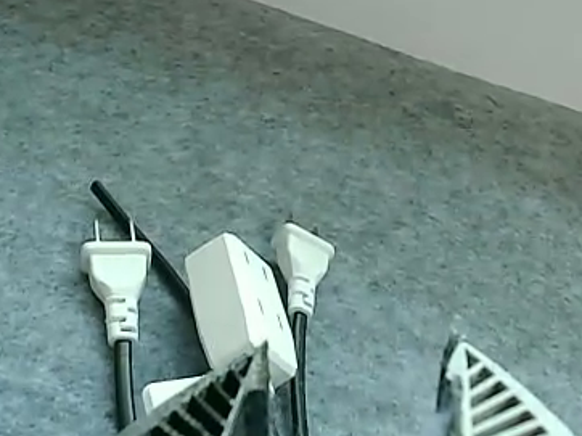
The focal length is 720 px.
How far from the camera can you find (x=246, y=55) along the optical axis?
0.390 meters

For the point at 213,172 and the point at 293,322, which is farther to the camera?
the point at 213,172

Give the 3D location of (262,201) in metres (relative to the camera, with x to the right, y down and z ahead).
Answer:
(-0.012, -0.007, 0.304)

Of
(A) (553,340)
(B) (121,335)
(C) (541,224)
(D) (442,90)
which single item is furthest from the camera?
(D) (442,90)

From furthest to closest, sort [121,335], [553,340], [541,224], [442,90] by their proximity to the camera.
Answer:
[442,90] > [541,224] > [553,340] > [121,335]

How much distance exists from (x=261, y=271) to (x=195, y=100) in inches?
5.14

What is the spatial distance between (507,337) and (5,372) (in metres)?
0.181

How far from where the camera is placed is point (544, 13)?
41.2 cm

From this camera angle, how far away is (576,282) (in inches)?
12.56

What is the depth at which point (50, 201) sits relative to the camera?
0.886 ft

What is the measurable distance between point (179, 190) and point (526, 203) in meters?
0.172

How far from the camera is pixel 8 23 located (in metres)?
0.352

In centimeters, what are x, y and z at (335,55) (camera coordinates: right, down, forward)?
(2.5, -9.1, 41.5)

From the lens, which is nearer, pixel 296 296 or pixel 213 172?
pixel 296 296

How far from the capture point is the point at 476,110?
0.412 metres

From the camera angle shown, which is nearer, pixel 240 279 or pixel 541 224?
pixel 240 279

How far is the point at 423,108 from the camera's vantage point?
0.398 meters

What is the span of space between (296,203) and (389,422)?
0.109 meters

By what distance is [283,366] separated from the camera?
0.707 feet

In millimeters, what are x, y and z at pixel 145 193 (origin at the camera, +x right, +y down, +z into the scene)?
(-57, -9, 288)

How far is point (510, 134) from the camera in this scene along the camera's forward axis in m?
0.402

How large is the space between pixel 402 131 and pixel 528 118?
0.302 ft

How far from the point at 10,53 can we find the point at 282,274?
16.7 cm
